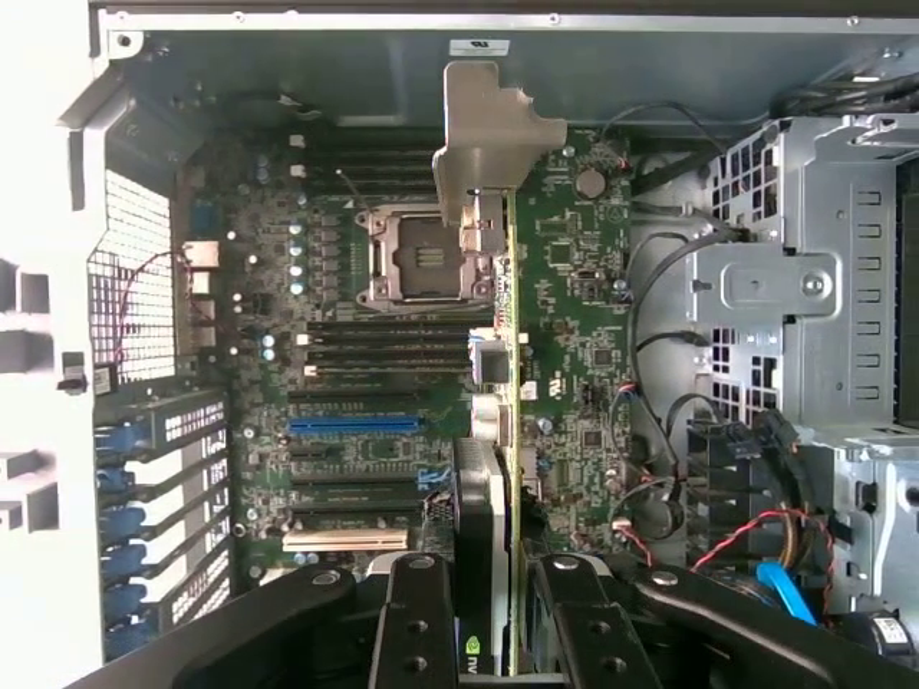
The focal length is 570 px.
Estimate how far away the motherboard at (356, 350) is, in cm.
39.8
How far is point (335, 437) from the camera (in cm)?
40.0
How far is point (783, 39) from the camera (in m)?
0.265
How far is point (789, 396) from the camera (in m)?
0.330
